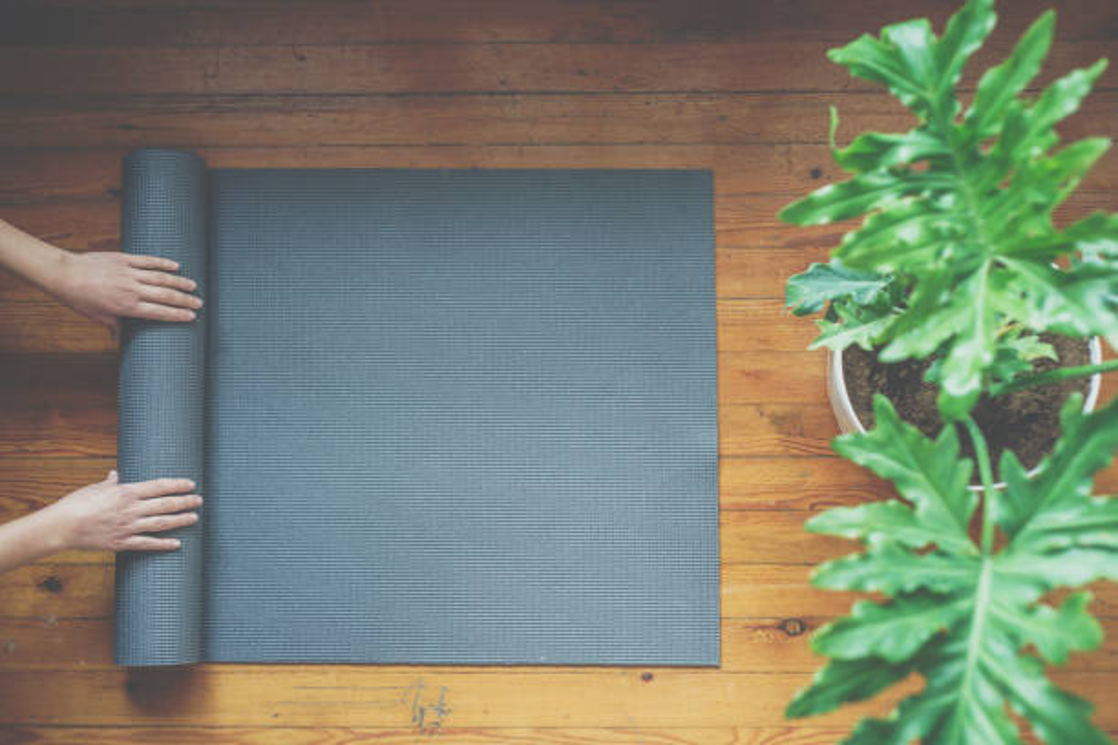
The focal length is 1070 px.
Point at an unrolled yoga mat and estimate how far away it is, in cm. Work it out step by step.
Location: (424, 419)
Edge pixels: (123, 408), (715, 424)
Size in pixels = sqrt((715 - 123)^2 + (424 - 408)^2) = 592 px
Physical size ≈ 71.7 cm
Depth = focal length * physical size / size in pixels = 1070 * 71.7 / 592 = 129.6 cm
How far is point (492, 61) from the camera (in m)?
1.34
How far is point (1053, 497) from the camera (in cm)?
90.5
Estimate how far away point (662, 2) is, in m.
1.34
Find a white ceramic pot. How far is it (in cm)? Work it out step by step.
Location: (857, 428)
Edge pixels: (832, 398), (1098, 384)
Size in pixels = sqrt((1098 - 832)^2 + (398 - 384)^2) = 266 px
Physical size ≈ 28.9 cm
Depth = focal length * physical size / size in pixels = 1070 * 28.9 / 266 = 116.3 cm
